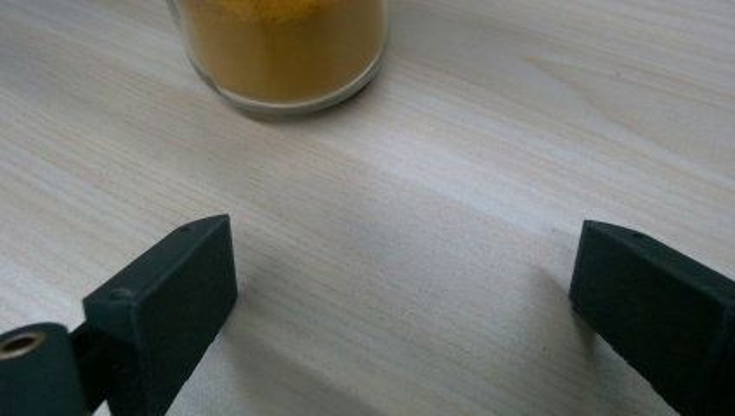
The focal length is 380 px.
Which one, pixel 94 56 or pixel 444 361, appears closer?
pixel 444 361

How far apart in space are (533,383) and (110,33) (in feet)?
0.839

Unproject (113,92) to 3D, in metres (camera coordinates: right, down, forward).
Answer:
(-0.122, -0.055, 0.180)

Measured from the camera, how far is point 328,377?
12.4 cm

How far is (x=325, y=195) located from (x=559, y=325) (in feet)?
0.323

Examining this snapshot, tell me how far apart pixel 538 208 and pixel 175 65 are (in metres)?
0.184

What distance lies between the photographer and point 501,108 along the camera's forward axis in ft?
0.572

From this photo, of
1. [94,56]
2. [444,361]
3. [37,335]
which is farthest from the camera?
[94,56]

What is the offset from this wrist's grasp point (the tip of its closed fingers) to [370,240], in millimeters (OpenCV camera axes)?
(-8, 6, 33)

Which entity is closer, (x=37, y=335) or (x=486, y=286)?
(x=37, y=335)

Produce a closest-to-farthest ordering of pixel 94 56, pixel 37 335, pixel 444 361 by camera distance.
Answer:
pixel 37 335
pixel 444 361
pixel 94 56

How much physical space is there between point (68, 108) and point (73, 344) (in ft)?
0.539

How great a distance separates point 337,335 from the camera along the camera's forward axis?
5.10 inches

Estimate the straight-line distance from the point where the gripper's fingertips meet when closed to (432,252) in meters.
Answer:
0.036

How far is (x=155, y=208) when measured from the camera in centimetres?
15.2

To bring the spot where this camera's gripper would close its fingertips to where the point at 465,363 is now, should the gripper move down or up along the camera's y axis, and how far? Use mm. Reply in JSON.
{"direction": "down", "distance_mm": 45}

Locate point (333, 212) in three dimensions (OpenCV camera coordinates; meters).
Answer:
(-0.013, 0.002, 0.151)

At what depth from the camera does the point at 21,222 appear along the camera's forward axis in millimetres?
149

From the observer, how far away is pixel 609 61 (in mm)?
188

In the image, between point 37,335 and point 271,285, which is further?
point 271,285

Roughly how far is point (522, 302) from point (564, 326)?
0.015 metres

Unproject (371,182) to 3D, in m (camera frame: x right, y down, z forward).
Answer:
(0.002, -0.010, 0.157)

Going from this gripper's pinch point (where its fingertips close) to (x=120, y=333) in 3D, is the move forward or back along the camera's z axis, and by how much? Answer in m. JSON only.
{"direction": "back", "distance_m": 0.051}

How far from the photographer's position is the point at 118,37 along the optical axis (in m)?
0.199

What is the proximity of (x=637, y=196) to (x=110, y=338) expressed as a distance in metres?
0.179

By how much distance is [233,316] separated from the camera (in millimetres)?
132

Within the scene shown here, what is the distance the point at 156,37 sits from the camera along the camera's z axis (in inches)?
7.82
